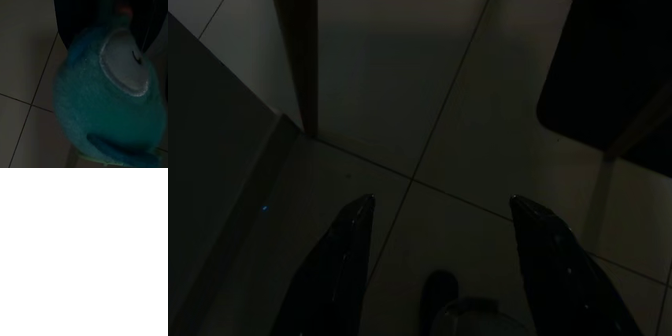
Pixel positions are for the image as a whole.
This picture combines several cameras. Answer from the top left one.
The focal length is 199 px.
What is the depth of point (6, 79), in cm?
66.3
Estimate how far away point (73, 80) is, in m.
0.069
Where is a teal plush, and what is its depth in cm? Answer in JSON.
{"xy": [107, 99], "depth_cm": 6.5}
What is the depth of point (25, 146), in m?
0.657
